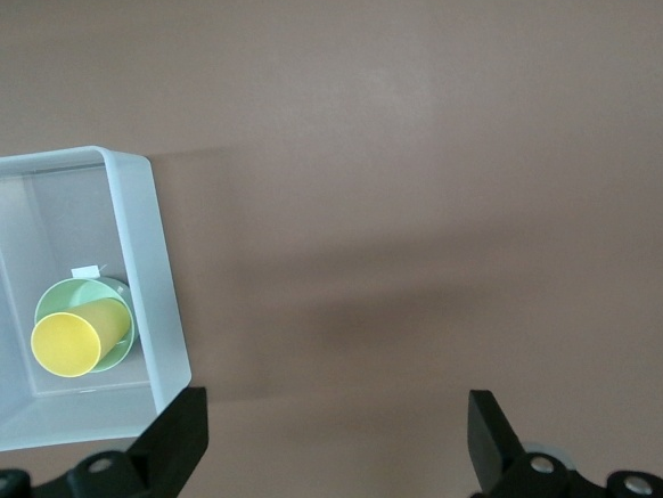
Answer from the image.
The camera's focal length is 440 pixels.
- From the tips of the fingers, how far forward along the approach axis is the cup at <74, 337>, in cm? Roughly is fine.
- 30cm
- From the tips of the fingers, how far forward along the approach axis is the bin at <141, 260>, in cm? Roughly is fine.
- 33cm
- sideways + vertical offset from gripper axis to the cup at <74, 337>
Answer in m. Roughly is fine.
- 0.30m left; 0.08m down
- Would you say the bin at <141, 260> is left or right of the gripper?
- left
